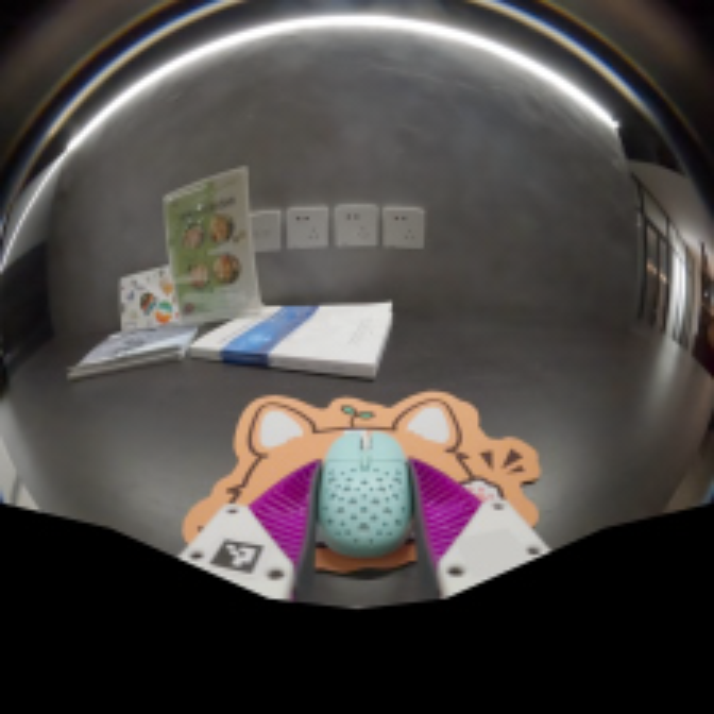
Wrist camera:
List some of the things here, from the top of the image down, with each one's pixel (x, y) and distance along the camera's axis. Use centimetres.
1. white wall socket: [355, 224]; 54.7 cm
2. white wall socket: [307, 227]; 54.5 cm
3. white wall socket: [403, 227]; 55.1 cm
4. white wall socket: [266, 227]; 53.7 cm
5. thin booklet: [208, 227]; 46.3 cm
6. white patterned card: [148, 298]; 53.9 cm
7. white and blue book: [339, 339]; 40.5 cm
8. thin booklet: [141, 345]; 42.4 cm
9. orange cat-shaped mouse pad: [275, 435]; 24.0 cm

